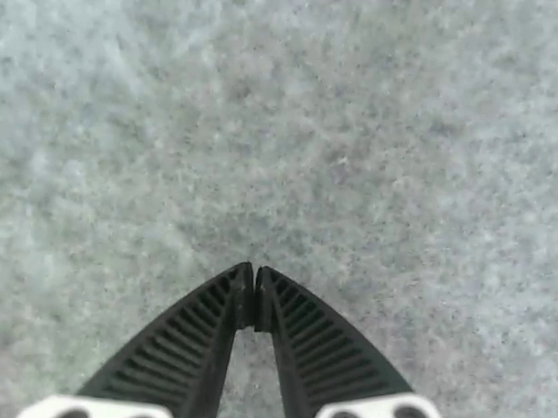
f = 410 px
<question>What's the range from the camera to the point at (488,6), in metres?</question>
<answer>0.133 m, roughly.</answer>
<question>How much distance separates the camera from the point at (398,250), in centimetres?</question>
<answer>Around 13.2 cm.</answer>
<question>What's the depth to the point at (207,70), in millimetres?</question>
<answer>125 mm.</answer>
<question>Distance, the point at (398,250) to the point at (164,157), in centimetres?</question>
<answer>Roughly 7.8 cm.</answer>
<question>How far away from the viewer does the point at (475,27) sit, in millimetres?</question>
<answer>Depth: 133 mm.</answer>
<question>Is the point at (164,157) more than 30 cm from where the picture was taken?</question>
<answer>No.</answer>
